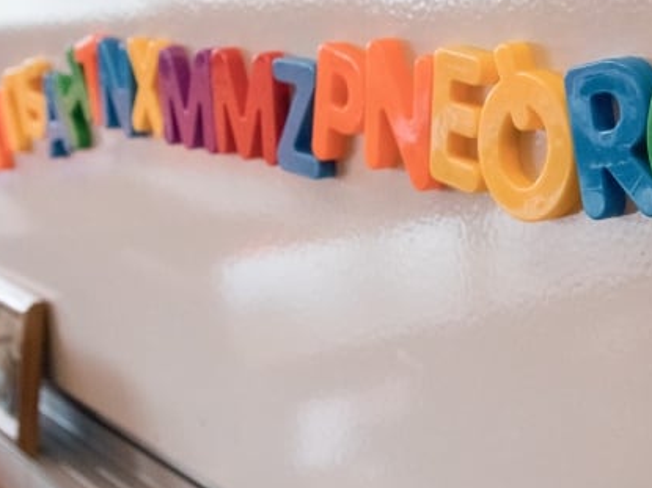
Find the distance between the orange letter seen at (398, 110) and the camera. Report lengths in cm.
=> 73.6 centimetres, roughly.
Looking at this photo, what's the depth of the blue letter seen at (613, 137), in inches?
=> That's 24.6 inches.
